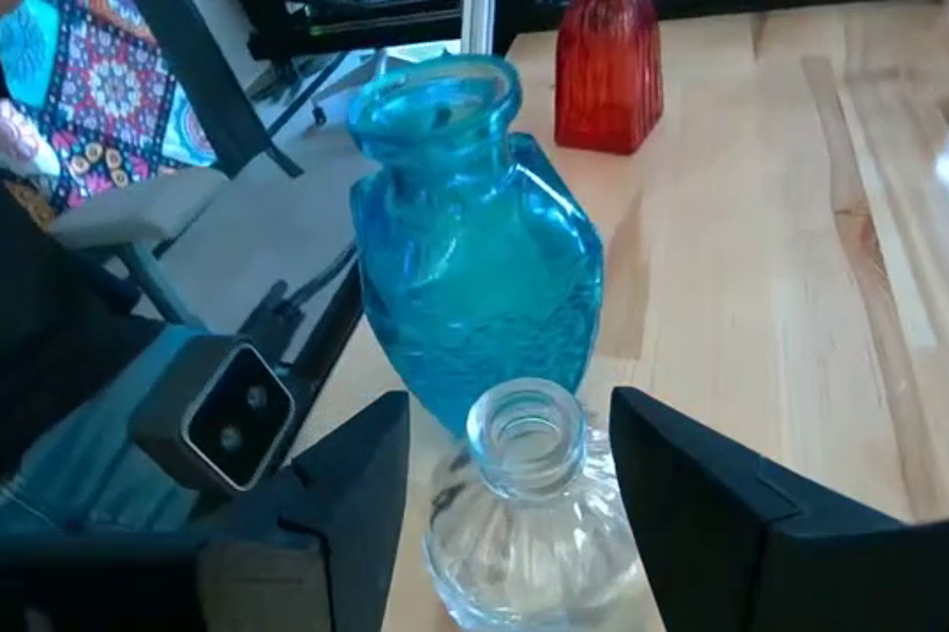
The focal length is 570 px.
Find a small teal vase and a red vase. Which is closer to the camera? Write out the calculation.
Small teal vase: pixel (478, 244), depth ≈ 15.1 cm
Red vase: pixel (609, 52), depth ≈ 30.8 cm
Comparison: 15.1 < 30.8
Closer: small teal vase
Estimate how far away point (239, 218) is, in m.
2.01
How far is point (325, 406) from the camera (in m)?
0.25
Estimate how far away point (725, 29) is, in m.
0.43
